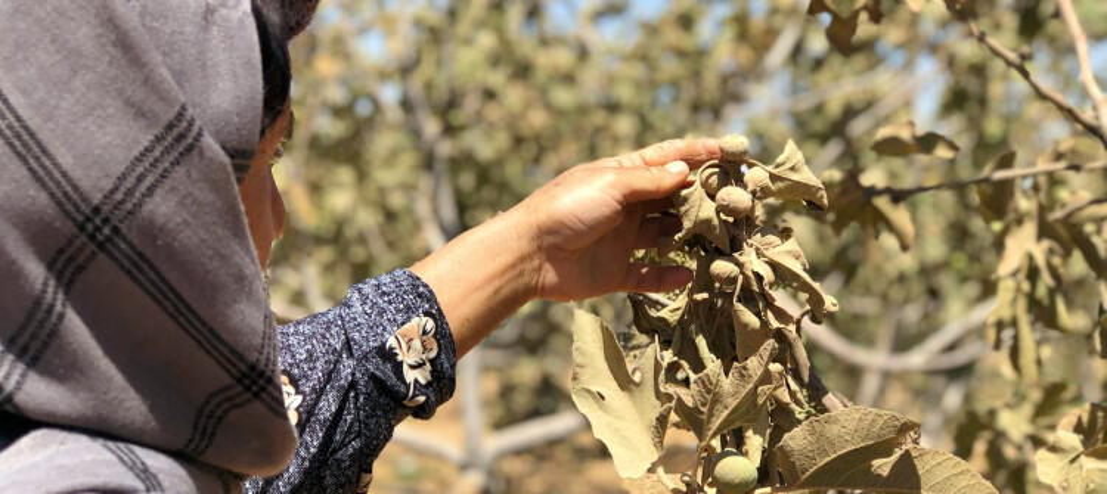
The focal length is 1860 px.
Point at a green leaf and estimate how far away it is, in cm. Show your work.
Position in the image: (619, 395)
Edge pixels: (580, 310), (648, 466)
Size in pixels = √((648 - 580)² + (466 - 310)²) = 170 px
Real size ≈ 10.8 cm
Distance = focal length · real size / size in pixels = 1860 · 10.8 / 170 = 118.2 cm
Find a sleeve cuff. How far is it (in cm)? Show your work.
Position in the image: (400, 342)
Edge pixels: (375, 277), (428, 418)
Size in pixels = √((428 - 375)² + (418 - 277)²) = 151 px
Real size ≈ 11.5 cm
Distance = focal length · real size / size in pixels = 1860 · 11.5 / 151 = 141.7 cm
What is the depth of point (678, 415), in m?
1.15
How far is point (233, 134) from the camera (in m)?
1.06
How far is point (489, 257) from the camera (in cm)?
140.6
